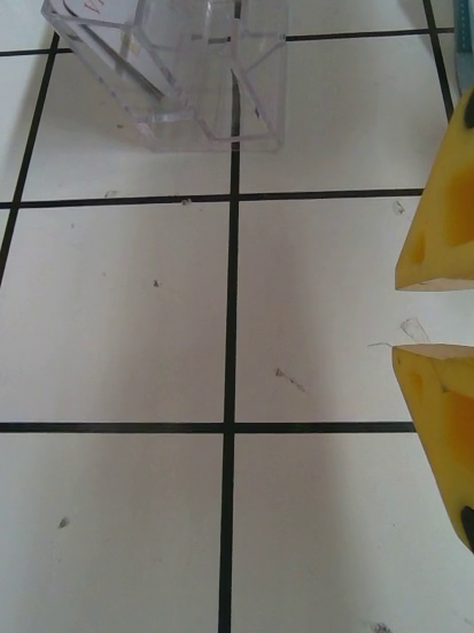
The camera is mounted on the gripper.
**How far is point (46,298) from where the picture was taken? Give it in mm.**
189

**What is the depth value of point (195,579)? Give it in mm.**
144

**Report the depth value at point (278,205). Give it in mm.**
197

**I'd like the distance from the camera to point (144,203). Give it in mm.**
203

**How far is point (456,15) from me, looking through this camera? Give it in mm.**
228

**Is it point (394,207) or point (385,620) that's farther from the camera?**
point (394,207)

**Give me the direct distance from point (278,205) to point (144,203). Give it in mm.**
59

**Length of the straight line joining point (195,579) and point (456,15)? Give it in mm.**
281

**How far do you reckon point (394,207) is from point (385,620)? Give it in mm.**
152

